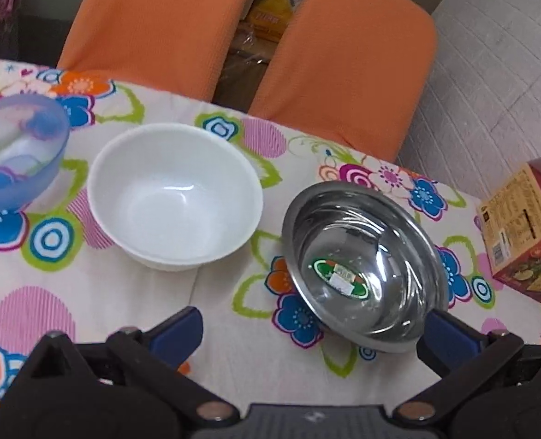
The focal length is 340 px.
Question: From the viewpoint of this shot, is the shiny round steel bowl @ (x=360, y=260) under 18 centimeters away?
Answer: No.

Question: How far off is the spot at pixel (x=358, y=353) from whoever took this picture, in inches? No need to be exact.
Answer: Somewhere near 10 inches.

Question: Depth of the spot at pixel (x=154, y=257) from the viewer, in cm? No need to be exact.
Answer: The depth is 19 centimeters.

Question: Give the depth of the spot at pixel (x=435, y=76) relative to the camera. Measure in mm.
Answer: I'd say 929 millimeters.

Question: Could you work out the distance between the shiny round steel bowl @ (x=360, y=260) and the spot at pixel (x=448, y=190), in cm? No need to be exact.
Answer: Around 25 centimeters, point to point.

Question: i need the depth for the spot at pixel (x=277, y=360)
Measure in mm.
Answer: I'd estimate 219 millimeters.

